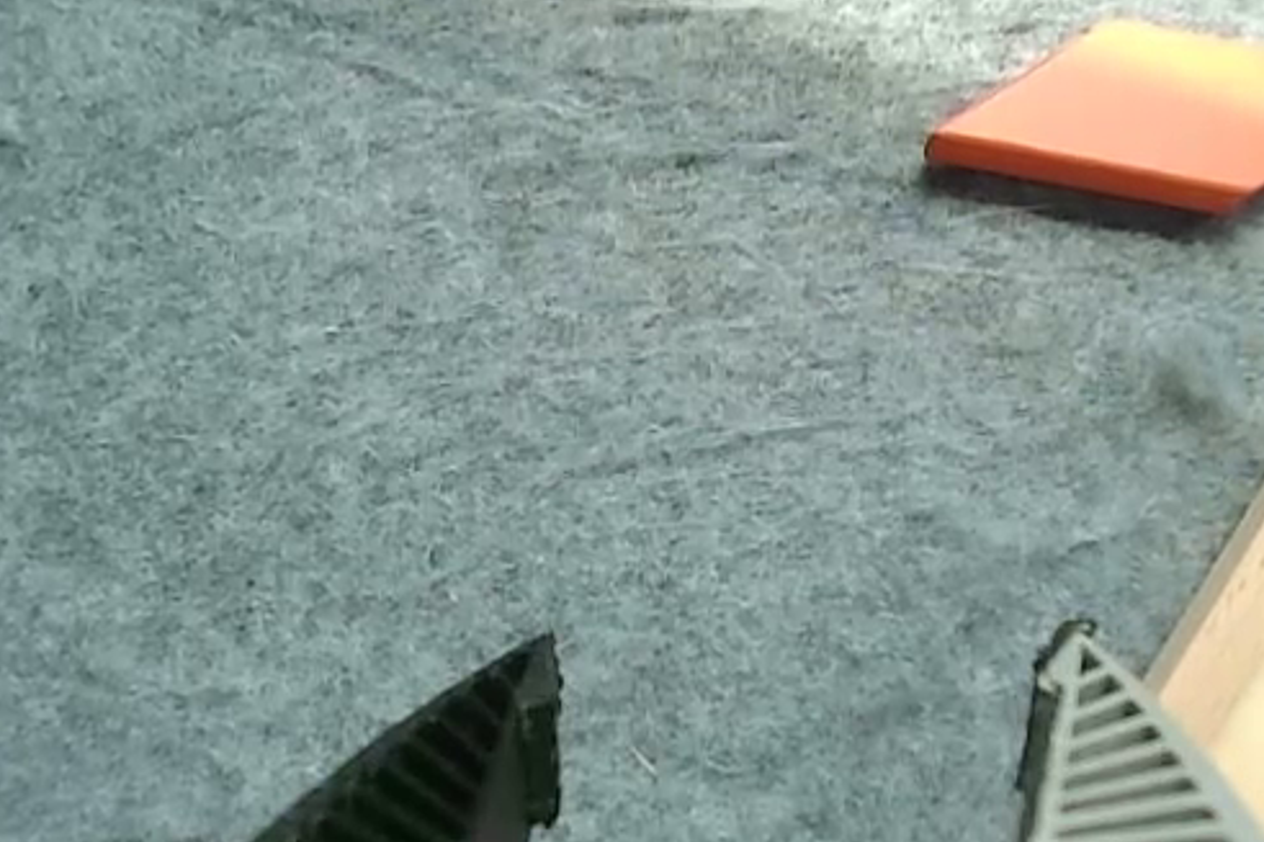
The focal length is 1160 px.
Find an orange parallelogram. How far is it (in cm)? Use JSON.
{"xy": [1136, 112], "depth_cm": 17.7}
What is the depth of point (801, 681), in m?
0.17
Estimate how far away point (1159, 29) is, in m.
0.18
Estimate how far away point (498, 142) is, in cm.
18.9
